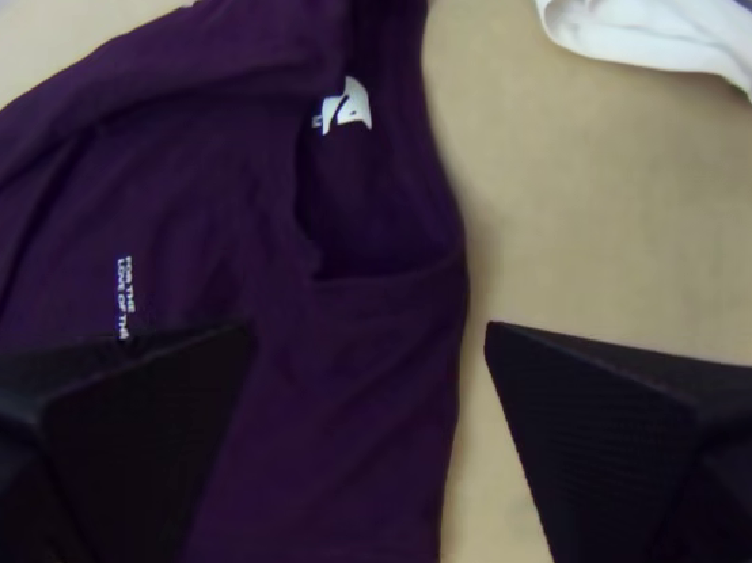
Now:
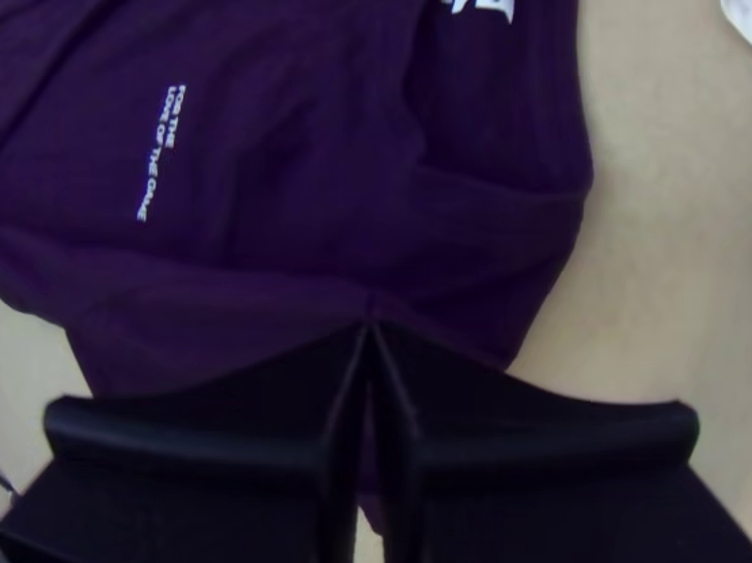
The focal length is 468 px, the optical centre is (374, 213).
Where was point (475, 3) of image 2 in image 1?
[337, 121]
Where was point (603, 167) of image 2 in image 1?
[482, 222]
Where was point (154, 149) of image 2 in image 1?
[120, 317]
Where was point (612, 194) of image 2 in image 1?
[500, 240]
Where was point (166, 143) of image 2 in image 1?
[128, 309]
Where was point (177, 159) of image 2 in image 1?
[141, 321]
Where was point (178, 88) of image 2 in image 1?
[125, 260]
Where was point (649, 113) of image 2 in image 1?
[512, 158]
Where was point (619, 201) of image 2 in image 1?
[508, 243]
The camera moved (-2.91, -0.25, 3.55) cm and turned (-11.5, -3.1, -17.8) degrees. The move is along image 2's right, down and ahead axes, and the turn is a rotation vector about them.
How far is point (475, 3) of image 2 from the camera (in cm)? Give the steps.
In image 1: (337, 121)
Lens distortion: too large to triangulate
Estimated depth ≈ 19.5 cm
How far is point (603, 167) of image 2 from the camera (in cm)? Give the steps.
In image 1: (482, 222)
Lens distortion: too large to triangulate
Estimated depth ≈ 18.4 cm
